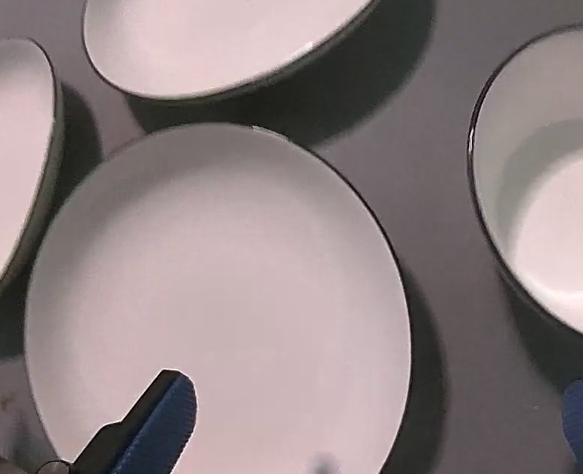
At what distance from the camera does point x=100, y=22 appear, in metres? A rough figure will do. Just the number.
0.22

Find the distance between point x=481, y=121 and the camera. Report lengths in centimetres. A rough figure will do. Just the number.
13

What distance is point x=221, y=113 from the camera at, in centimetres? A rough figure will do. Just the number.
22

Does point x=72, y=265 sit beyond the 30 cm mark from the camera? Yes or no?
no

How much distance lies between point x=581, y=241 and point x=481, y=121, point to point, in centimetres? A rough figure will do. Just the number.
8

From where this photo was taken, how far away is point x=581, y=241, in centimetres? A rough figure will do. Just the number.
16

